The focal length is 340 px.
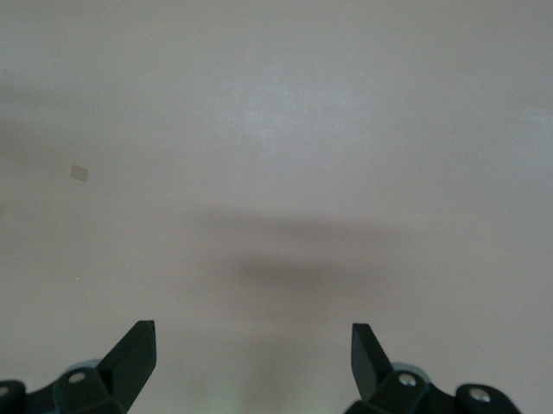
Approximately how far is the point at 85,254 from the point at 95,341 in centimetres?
17.1

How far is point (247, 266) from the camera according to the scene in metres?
0.60

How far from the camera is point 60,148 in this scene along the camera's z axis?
1.884 ft

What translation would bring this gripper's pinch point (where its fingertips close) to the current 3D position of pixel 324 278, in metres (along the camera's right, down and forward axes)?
(0.092, 0.065, 0.431)

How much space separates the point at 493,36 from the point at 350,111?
0.25m

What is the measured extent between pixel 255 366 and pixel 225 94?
0.49 meters

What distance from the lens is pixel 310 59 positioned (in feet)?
1.77

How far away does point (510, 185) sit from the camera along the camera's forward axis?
0.56 metres

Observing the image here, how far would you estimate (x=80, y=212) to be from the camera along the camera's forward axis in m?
0.59

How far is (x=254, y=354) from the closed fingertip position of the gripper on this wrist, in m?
0.51

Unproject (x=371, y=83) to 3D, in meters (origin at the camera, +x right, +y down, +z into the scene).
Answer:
(0.150, -0.204, 0.541)

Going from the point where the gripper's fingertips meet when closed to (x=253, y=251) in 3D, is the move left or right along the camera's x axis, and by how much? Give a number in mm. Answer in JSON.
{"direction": "left", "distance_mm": 33}

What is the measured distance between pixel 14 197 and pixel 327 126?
1.857ft

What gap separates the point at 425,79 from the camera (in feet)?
1.76

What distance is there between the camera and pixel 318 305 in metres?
0.60

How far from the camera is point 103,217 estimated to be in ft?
1.94

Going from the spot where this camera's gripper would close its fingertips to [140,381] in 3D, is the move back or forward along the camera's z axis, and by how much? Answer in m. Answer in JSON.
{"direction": "back", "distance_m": 0.032}

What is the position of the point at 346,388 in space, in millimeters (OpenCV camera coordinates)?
(127, 340, 626)

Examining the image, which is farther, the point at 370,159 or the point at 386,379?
the point at 370,159

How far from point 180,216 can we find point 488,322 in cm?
58.4

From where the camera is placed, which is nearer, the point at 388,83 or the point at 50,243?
the point at 388,83

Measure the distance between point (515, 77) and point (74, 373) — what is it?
26.41 inches

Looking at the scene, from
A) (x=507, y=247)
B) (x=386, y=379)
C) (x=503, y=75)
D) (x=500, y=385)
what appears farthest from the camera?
(x=500, y=385)

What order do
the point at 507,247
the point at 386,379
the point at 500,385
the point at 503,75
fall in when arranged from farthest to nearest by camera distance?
1. the point at 500,385
2. the point at 507,247
3. the point at 503,75
4. the point at 386,379

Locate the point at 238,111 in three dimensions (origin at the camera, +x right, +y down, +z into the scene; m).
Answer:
(-0.066, -0.161, 0.555)

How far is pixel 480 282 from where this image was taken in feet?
1.93
